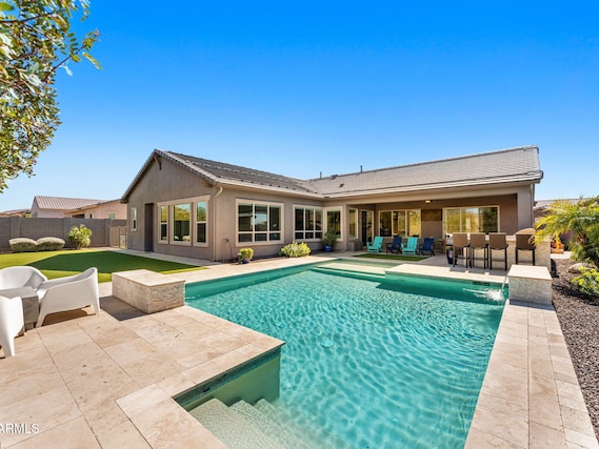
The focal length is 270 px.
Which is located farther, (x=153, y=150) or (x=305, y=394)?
(x=153, y=150)

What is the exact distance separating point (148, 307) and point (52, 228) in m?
18.6

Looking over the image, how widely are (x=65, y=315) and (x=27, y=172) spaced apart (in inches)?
106

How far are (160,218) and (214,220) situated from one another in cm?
538

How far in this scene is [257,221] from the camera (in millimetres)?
13261

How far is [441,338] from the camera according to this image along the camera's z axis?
4637mm

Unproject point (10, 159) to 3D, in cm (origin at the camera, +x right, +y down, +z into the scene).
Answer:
(-364, -82, 342)

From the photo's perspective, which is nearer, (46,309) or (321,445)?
(321,445)

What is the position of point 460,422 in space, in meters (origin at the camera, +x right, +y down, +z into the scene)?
(1.59, 1.96, 2.69)

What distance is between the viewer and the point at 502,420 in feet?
7.65

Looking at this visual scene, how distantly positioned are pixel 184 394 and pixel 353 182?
18194 millimetres

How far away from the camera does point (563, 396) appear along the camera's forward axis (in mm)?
2618

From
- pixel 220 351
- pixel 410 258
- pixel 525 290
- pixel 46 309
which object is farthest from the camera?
pixel 410 258

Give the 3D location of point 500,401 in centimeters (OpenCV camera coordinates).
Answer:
(192, 169, 259)

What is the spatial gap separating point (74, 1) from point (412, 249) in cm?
1491

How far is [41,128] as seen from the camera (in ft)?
11.9

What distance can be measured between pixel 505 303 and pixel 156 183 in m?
16.2

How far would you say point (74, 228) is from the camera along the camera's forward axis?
17.9 metres

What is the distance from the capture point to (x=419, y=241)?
1640 centimetres

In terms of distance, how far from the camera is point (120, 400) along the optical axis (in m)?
2.57

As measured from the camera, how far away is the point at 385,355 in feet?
13.3

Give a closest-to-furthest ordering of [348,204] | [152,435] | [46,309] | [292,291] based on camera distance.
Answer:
[152,435] < [46,309] < [292,291] < [348,204]
